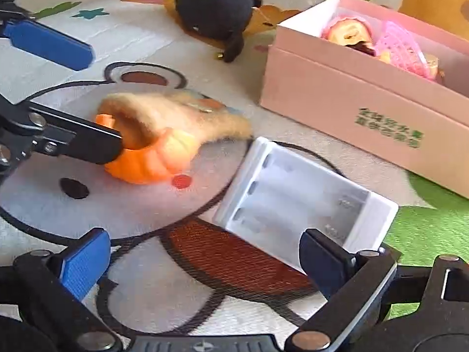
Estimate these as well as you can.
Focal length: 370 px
how long is the orange shell seen at (169, 155)
No need to be exact. Write numbers in words.
five centimetres
Which one is farther, camera-wise: the pink box seen at (460, 133) or the plush toy seen at (215, 5)?
the plush toy
How far is it from the pink box seen at (460, 133) over to the plush toy seen at (215, 5)? No need to be exact. Write numbers in words.
twenty-six centimetres
